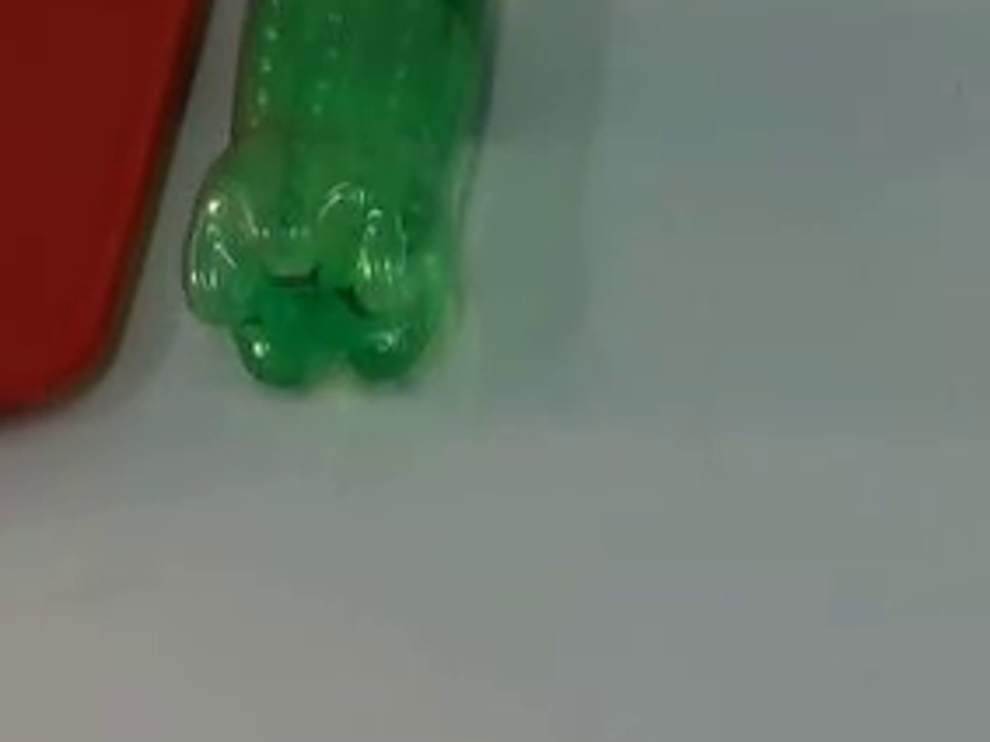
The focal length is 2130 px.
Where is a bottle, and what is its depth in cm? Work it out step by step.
Pixel: (327, 236)
Endpoints: (246, 34), (485, 66)
Apparent size = sqrt((485 - 246)**2 + (66 - 34)**2) = 241 px
Real size ~ 5.9 cm
Depth = focal length * real size / apparent size = 2130 * 5.9 / 241 = 52.1 cm
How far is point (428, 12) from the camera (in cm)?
53.3
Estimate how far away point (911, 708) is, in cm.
45.1
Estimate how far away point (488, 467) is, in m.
0.498
